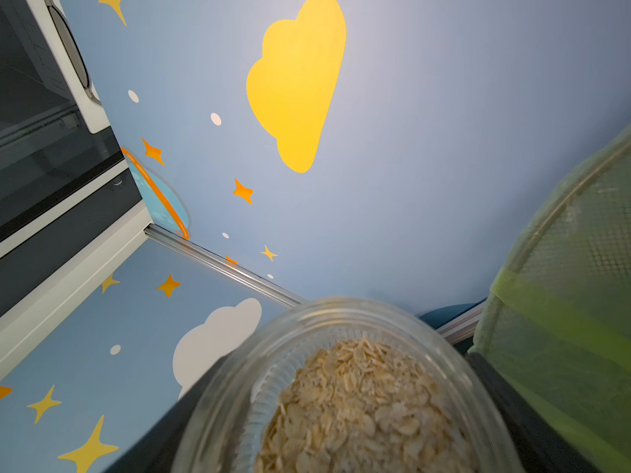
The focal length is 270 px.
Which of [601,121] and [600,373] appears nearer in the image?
[600,373]

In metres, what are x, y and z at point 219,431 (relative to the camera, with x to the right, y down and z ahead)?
(-0.027, 0.053, 0.084)

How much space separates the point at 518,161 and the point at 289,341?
0.378 m

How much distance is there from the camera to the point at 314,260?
0.659 metres

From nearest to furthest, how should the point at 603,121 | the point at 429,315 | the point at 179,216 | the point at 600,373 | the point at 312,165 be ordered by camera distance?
the point at 600,373, the point at 603,121, the point at 312,165, the point at 429,315, the point at 179,216

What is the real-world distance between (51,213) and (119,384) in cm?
152.4

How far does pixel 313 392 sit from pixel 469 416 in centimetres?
4.8

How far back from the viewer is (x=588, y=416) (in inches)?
5.85

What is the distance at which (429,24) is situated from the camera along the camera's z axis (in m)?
0.266

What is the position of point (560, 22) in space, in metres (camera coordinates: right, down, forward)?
(0.235, -0.190, 0.220)

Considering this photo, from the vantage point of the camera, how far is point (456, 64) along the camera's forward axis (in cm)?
27.9

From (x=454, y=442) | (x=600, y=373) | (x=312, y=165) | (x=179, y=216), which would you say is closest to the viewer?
(x=454, y=442)

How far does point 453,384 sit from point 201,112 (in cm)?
52.9

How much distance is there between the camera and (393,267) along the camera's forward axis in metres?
0.565

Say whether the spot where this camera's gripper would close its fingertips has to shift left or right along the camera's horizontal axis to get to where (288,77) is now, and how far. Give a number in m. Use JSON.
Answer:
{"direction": "left", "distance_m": 0.047}

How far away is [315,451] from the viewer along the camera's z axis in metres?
0.081

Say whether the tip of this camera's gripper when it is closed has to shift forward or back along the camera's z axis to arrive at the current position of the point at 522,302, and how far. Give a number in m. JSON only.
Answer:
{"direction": "forward", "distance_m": 0.071}

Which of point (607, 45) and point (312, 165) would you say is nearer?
point (607, 45)

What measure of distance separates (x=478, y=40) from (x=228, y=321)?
79.9cm

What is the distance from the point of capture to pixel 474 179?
362mm

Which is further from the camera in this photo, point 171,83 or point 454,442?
point 171,83

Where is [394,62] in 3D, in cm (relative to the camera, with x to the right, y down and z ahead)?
(9.6, -19.8, 30.5)

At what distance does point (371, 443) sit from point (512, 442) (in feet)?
0.121

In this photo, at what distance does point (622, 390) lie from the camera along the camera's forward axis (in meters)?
0.151

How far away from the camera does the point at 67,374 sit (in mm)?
673

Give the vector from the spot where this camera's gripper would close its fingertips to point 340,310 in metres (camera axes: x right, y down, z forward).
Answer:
(0.000, -0.020, 0.003)

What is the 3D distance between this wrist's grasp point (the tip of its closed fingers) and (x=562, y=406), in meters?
0.157
